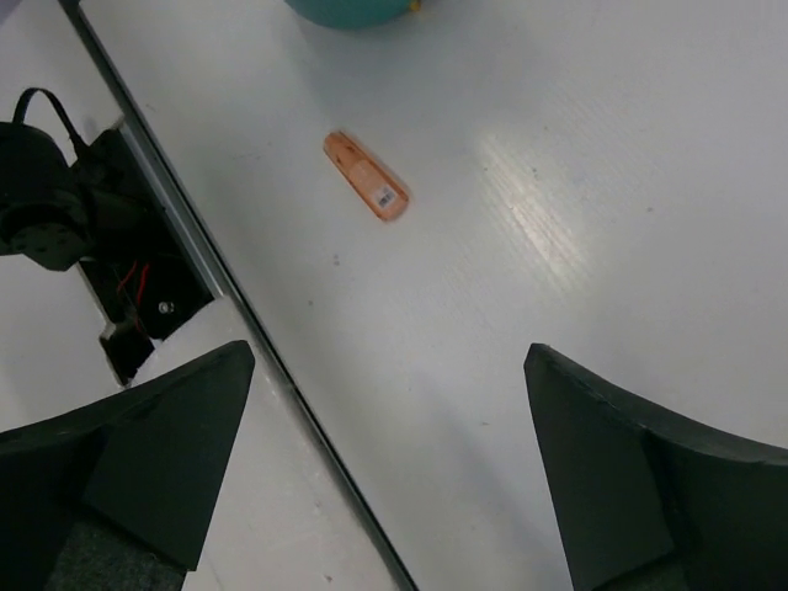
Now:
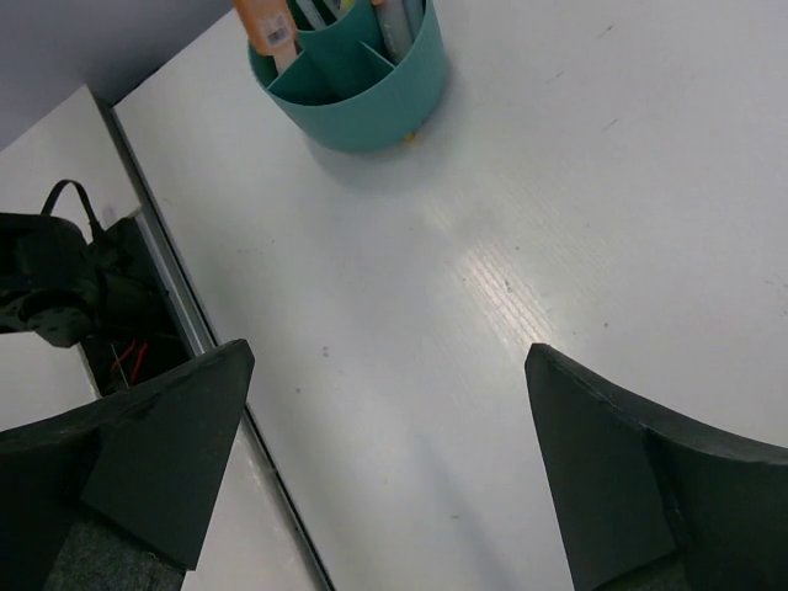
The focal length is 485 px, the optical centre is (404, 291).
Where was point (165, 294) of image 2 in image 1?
[161, 210]
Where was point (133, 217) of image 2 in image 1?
[117, 129]
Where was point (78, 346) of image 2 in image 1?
[77, 268]
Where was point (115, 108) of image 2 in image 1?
[80, 5]
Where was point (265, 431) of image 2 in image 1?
[280, 347]
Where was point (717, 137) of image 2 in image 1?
out of view
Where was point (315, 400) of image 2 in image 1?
[330, 312]
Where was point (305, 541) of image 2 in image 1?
[331, 453]
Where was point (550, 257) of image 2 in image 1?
[584, 136]
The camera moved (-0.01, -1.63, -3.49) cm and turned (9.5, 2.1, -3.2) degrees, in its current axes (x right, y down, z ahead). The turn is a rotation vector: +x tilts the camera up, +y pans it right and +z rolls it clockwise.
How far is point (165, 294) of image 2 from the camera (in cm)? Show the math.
In image 1: (161, 210)
Lens distortion: small
With the camera's turn undone = (161, 210) rotated by (-9.5, -2.1, 3.2) degrees = (145, 276)
Parallax in x = 145 - 165 = -20 px
Pixels from centre = 145 - 404 = -259 px
Depth = (focal length * move right - pixels from centre * move ahead) / parallax = (485 * (-0.01) - (-259) * (-3.49)) / (-20) = (-4.85 - 903.91) / (-20) = -908.76 / (-20) = 45.4 cm
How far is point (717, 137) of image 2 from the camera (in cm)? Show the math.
In image 1: out of view, so can't triangulate
Depth ~ 35.9 cm
